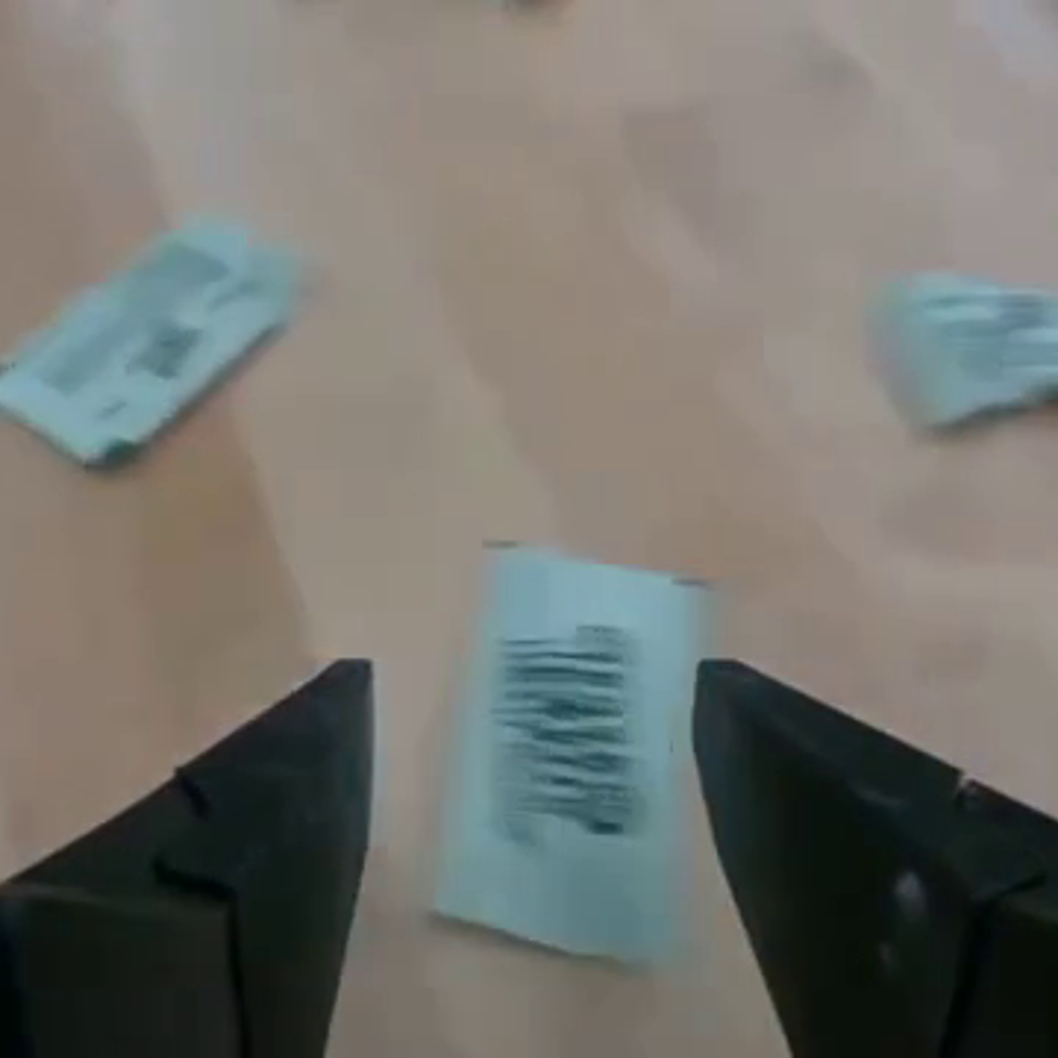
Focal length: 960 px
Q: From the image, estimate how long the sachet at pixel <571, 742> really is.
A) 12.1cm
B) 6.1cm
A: B) 6.1cm
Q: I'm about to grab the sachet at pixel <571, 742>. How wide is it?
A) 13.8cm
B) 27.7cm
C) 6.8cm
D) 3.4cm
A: D) 3.4cm
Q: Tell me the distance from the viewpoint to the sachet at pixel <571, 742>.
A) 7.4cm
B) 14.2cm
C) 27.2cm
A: B) 14.2cm
